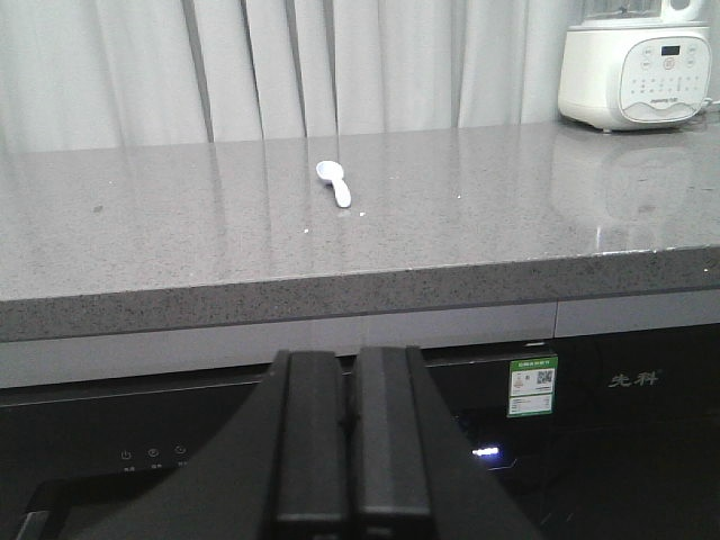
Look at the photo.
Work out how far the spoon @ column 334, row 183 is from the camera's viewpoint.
~68.1 cm
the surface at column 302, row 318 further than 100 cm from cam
no
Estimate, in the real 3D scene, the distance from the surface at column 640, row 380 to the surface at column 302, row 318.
~33.4 cm
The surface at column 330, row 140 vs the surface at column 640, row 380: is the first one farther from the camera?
yes
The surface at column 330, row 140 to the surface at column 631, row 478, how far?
~70.4 cm
